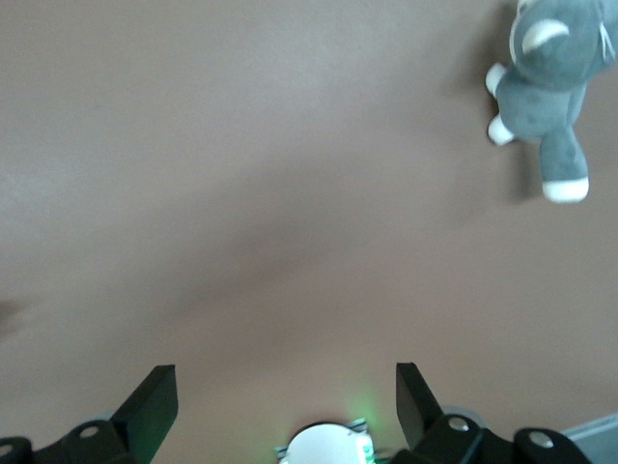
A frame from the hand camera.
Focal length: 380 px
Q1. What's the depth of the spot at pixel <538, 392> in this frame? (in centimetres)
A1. 71 centimetres

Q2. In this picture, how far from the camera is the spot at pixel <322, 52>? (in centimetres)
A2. 51 centimetres

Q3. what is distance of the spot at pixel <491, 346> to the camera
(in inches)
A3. 26 inches

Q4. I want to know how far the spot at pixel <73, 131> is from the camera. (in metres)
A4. 0.53 metres

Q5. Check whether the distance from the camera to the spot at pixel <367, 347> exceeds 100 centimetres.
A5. Nope

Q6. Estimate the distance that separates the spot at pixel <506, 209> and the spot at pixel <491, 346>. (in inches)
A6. 10 inches

